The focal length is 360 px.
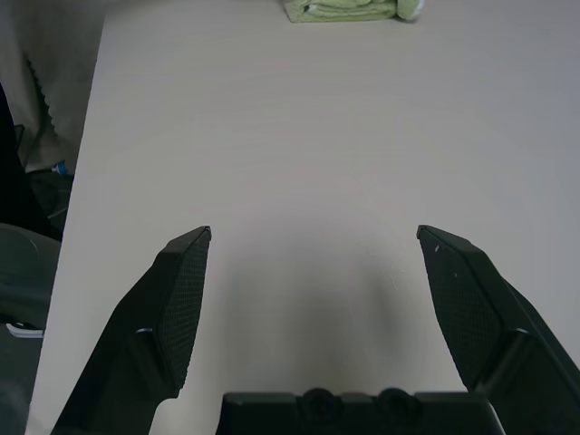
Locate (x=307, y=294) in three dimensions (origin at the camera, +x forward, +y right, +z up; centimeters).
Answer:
(21.0, 1.4, -4.5)

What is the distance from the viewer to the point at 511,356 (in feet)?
0.25

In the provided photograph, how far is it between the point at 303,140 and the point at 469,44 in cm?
26.4

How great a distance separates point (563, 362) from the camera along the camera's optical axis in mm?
68

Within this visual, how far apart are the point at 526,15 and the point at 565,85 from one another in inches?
6.65

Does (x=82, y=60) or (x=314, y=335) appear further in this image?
(x=82, y=60)

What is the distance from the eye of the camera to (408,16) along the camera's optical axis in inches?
17.60

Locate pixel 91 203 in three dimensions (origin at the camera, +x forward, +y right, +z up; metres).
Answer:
(0.258, -0.139, 0.010)

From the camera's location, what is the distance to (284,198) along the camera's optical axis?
0.26m

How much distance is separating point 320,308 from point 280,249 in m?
0.05

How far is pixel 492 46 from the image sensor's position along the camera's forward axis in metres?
0.40

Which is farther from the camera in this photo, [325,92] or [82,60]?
[82,60]

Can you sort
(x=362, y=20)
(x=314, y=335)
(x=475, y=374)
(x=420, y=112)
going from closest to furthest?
(x=475, y=374) → (x=314, y=335) → (x=420, y=112) → (x=362, y=20)

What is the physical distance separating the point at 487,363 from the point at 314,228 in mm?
162

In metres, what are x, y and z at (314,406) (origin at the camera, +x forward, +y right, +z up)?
(0.062, 0.005, -0.033)

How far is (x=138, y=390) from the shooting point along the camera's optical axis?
0.08 metres

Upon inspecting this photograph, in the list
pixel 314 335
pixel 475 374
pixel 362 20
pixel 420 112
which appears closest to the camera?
pixel 475 374

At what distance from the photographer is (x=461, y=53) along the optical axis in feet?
1.30

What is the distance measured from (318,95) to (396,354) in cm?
24.8

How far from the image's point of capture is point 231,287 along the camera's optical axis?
0.696ft

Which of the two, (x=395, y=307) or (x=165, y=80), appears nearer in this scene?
(x=395, y=307)

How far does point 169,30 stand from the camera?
436 mm

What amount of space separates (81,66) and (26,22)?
174 mm
